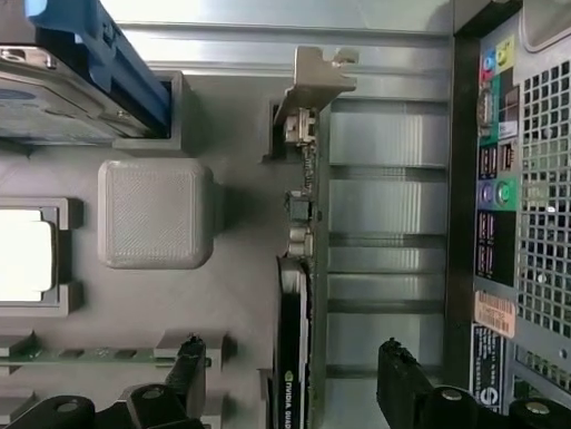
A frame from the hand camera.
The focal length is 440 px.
Guess how far the spot at pixel (504, 13) is from the lens. (Unit: centimetres) Return JSON.
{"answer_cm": 21.7}
distance from camera to the spot at pixel (323, 406), in centimetres? Return JSON.
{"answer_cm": 26.1}
What's the z-distance of the spot at pixel (277, 189) from the camera, in centimetres? Return JSON.
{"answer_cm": 25.3}
Work out how far the spot at pixel (190, 330) is from the camera's viewpoint. (Unit: centimetres) Return JSON.
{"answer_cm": 25.2}
how far between the spot at pixel (504, 13) and the spot at pixel (514, 323)
(Unit: centimetres) Return JSON.
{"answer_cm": 15.1}
Quick one: depth of the spot at pixel (99, 366), in centimetres? Return JSON.
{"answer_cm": 24.5}
Compute the depth of the spot at pixel (514, 323) in camera coordinates. (Unit: centimetres) Return JSON.
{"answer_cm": 21.0}
What's the depth to the spot at pixel (283, 380), in centimetres? Return JSON.
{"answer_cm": 18.1}
